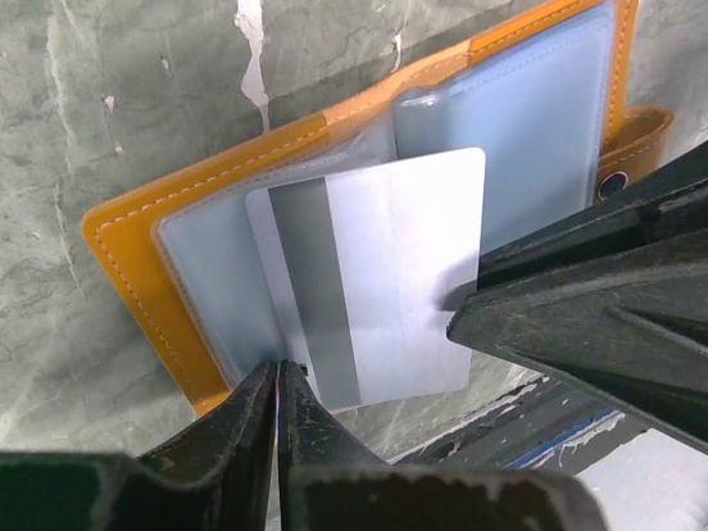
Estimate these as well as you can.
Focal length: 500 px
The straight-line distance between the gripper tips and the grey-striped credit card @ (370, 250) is 2 in.
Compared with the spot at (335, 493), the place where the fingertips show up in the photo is higher.
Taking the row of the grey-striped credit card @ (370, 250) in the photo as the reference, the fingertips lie below it.
